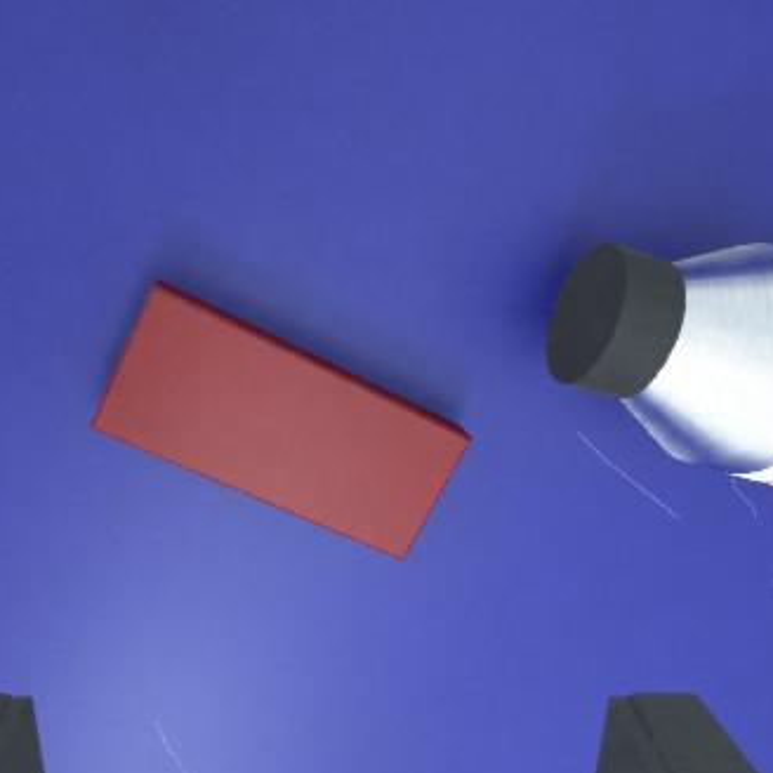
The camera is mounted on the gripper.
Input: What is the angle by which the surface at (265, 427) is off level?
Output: About 0 deg
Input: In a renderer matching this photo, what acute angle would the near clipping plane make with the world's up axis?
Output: About 73 deg
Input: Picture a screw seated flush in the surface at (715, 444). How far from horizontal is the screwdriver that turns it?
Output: About 35 deg
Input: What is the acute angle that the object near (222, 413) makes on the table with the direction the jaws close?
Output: About 26 deg
